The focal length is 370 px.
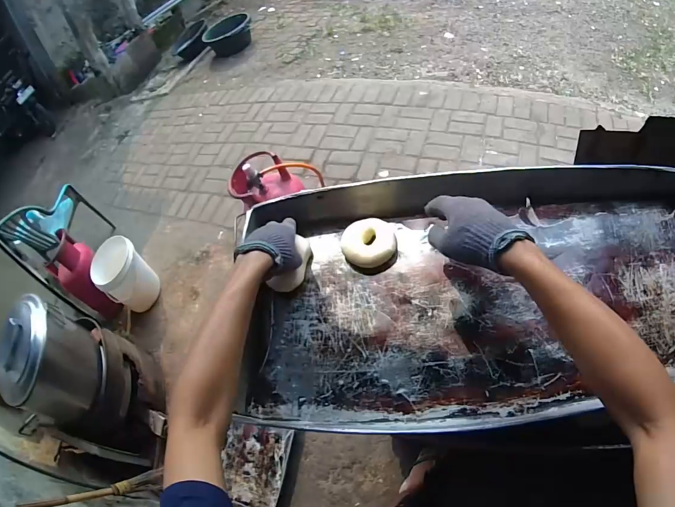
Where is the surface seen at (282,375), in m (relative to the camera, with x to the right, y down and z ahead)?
(-0.089, 0.179, 0.530)

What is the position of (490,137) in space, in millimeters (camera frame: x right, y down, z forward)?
(847, -668, 1905)

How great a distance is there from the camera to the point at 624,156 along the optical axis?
512 mm

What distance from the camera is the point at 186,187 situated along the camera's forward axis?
2413 mm

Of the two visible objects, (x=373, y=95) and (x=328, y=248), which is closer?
(x=328, y=248)

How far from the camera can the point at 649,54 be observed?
2007 millimetres

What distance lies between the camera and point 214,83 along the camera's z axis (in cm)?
322.8

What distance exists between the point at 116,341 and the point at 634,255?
1.862 metres

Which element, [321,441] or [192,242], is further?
[192,242]

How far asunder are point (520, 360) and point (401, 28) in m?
3.364

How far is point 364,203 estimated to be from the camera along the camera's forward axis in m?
0.608

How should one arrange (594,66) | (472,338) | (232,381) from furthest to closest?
1. (594,66)
2. (472,338)
3. (232,381)

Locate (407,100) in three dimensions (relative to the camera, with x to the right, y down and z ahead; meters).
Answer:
(0.426, -1.009, 2.270)

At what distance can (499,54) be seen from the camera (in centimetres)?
237.7

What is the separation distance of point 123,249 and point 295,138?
1.266m

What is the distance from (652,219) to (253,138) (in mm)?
2515

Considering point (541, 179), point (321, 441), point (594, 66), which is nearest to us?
point (541, 179)

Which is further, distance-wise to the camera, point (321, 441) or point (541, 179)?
point (321, 441)

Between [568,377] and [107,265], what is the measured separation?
203.6 centimetres

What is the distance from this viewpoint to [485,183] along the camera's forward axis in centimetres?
56.7

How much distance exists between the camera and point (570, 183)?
1.705 ft

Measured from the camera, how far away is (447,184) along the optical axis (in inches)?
23.10

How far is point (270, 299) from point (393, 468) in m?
1.021
